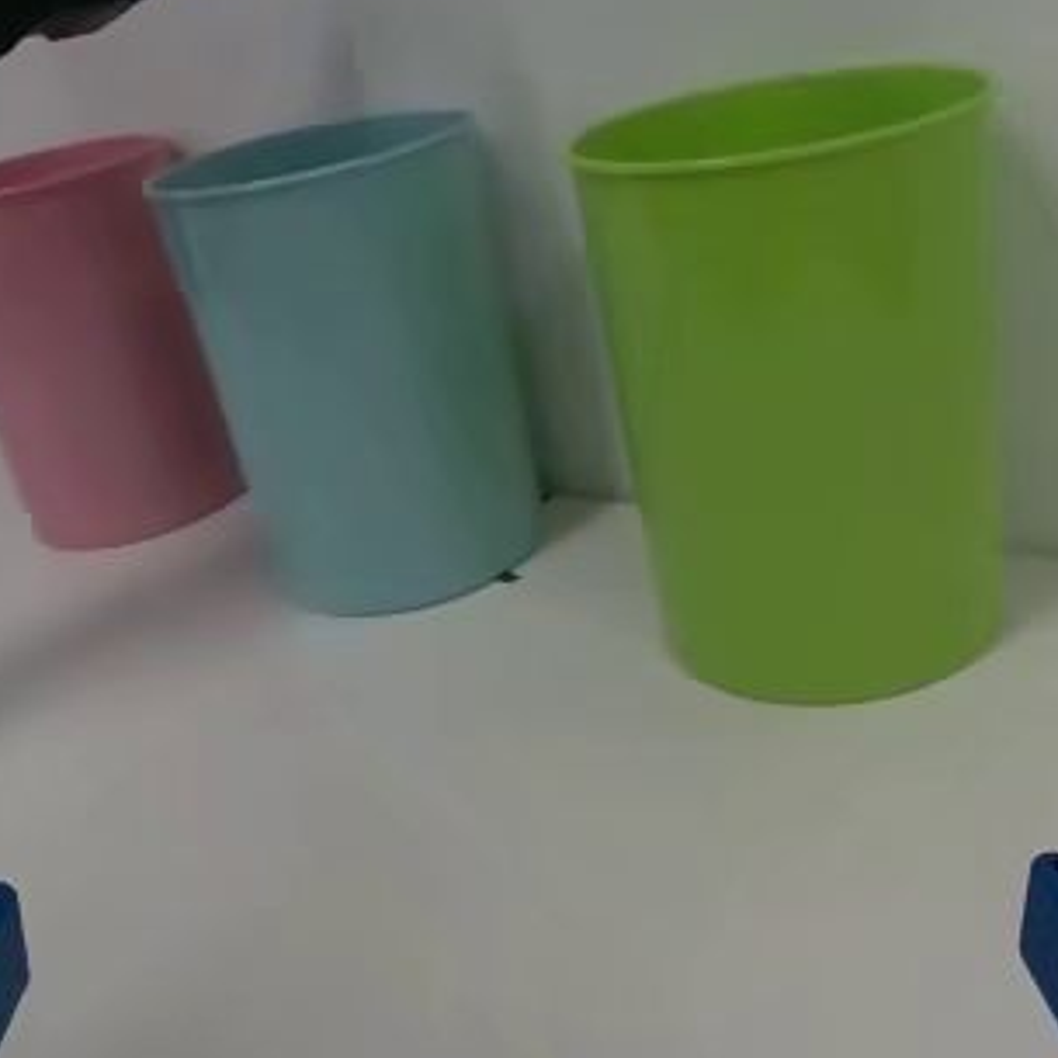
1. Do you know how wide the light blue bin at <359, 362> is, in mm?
About 145 millimeters across.
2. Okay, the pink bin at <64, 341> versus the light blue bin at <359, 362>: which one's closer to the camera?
The light blue bin, I think.
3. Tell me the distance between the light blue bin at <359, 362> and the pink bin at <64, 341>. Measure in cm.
Best guess: 22.8 centimeters.
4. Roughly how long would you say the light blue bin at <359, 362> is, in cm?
close to 24.6 centimeters
